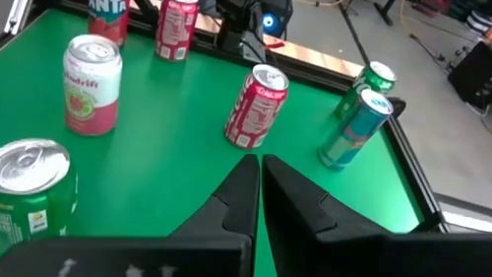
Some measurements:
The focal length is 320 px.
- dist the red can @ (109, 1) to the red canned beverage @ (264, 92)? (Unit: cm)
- Approx. 29.7 cm
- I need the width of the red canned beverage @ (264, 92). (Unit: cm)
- Approx. 6.0 cm
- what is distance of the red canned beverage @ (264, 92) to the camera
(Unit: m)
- Approx. 0.431 m
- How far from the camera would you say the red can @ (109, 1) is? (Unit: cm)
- Approx. 51.4 cm
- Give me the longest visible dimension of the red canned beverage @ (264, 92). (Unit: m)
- Approx. 0.130 m
